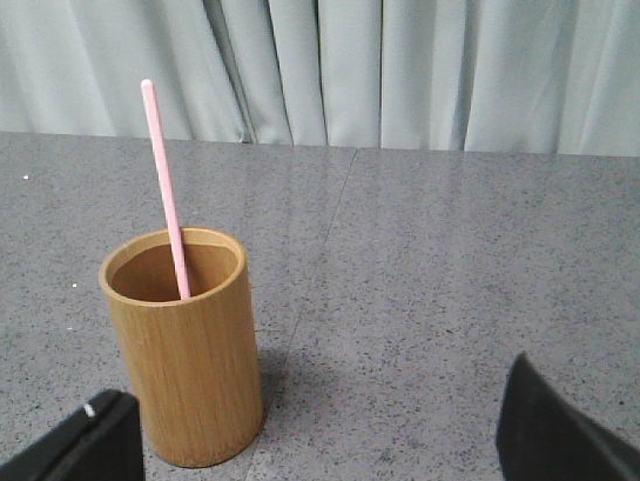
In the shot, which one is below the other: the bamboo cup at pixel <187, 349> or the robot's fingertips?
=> The robot's fingertips.
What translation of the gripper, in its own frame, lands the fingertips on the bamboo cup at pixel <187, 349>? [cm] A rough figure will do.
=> 7 left; 8 down; 18 forward
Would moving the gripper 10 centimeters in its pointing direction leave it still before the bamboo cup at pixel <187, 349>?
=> Yes.
